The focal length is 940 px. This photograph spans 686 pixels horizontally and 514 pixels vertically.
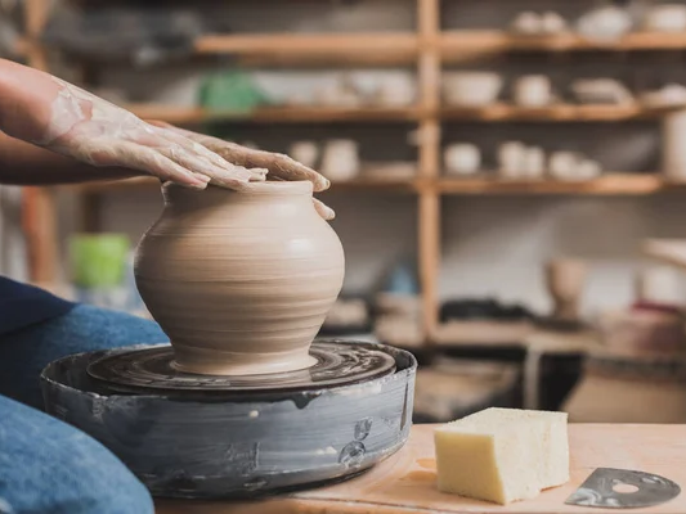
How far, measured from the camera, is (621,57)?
4.75m

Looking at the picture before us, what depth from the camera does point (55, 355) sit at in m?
1.41

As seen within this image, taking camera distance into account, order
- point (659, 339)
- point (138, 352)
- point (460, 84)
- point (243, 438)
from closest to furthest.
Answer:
point (243, 438) → point (138, 352) → point (659, 339) → point (460, 84)

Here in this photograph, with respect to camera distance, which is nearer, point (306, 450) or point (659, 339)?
point (306, 450)

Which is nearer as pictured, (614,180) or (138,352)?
(138,352)

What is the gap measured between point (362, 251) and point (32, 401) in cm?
369

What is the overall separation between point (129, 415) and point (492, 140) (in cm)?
410

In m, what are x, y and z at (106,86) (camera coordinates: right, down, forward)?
(-1.29, -0.93, 5.11)

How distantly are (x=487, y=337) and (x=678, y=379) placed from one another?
1.37 meters

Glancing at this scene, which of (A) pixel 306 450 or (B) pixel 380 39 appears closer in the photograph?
(A) pixel 306 450

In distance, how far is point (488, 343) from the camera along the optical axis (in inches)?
165

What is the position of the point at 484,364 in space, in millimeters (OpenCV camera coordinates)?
(617, 468, 4082)

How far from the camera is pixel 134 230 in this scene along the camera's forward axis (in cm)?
518

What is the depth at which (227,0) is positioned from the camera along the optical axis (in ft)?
16.4

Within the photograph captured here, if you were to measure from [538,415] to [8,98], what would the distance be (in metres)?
0.70

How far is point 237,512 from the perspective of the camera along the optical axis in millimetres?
1006

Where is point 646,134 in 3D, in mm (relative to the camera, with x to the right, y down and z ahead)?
(1557, -630, 4789)

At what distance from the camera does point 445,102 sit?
172 inches

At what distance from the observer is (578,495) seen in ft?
3.24

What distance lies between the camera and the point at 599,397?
2711mm

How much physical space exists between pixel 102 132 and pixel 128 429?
0.34m

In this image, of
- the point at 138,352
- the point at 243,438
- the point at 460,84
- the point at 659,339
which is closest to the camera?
the point at 243,438

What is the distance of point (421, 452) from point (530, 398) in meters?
2.82
